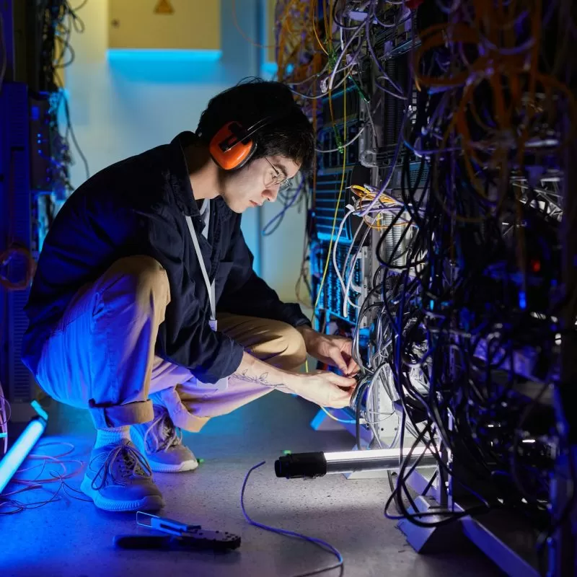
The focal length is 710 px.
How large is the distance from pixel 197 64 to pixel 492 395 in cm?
286

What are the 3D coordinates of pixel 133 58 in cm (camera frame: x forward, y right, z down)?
(365, -80, -119)

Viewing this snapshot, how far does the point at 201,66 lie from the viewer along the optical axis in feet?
12.2

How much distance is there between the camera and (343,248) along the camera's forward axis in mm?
2145

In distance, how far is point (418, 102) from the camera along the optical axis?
1.33 m

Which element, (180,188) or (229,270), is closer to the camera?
(180,188)

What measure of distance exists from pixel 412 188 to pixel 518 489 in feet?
2.10

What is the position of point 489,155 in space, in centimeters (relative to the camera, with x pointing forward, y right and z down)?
(129, 36, -24)

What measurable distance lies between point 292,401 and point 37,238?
1.08m

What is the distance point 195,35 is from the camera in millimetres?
3592

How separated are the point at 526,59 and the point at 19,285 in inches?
70.1

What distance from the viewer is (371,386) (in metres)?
1.83

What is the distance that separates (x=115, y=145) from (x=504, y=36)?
9.50ft

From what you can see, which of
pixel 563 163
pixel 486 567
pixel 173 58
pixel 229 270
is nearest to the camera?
pixel 563 163

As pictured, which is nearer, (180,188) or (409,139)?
(409,139)

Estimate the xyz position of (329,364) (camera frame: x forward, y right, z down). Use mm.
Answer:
(2133, 123, 229)

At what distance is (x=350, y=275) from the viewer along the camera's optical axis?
175 cm

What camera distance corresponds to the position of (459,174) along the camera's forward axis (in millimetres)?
1289

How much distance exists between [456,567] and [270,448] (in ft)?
2.60

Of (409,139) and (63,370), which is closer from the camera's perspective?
(409,139)

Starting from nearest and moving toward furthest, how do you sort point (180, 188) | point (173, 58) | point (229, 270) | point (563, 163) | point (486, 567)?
1. point (563, 163)
2. point (486, 567)
3. point (180, 188)
4. point (229, 270)
5. point (173, 58)

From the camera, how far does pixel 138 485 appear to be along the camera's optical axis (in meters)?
1.69

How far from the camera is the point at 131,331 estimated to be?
1647 millimetres
